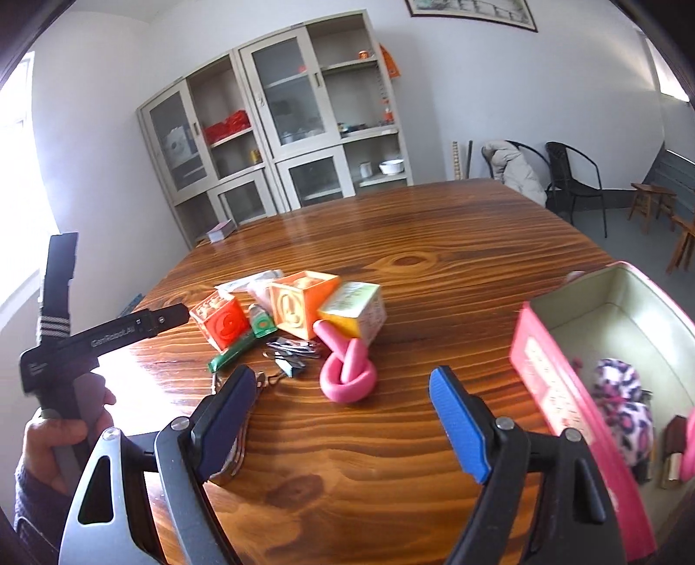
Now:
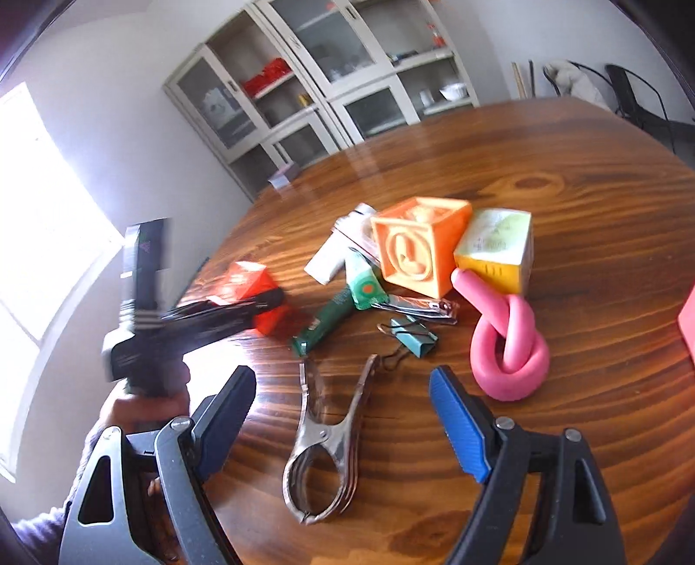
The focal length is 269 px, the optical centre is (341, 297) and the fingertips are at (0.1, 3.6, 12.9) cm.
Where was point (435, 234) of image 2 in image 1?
[305, 297]
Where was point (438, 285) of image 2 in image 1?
[307, 331]
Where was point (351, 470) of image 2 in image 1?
[239, 448]
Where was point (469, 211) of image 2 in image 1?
[338, 282]
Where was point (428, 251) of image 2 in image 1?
[301, 308]
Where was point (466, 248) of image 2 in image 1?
[325, 307]
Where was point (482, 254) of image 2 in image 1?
[335, 311]
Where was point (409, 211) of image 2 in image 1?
[296, 280]
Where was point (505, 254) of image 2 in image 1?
[349, 312]
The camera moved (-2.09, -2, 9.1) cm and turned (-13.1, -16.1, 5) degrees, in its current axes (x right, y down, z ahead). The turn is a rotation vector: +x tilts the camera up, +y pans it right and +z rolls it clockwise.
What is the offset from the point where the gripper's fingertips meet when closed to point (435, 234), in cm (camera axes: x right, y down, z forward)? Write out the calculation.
Same point in image 1: (305, 297)
Lens distortion: too large to triangulate
Depth ≈ 14.9 cm
Right of the camera ≈ 5.6 cm
Down from the camera ≈ -3.7 cm
From the fingertips = (right, down, depth) - fingertips = (5.6, -3.7, 14.9) - (0.1, 3.6, 12.9) = (5.5, -7.3, 2.0) cm
Between the fingers? no
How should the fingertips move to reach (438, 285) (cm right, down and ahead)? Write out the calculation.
Same point in image 1: (307, 331)
Lens distortion: too large to triangulate
Depth ≈ 16.4 cm
Right of the camera ≈ 6.2 cm
Down from the camera ≈ -0.8 cm
From the fingertips = (right, down, depth) - fingertips = (6.2, -0.8, 16.4) - (0.1, 3.6, 12.9) = (6.1, -4.4, 3.5) cm
Between the fingers? no
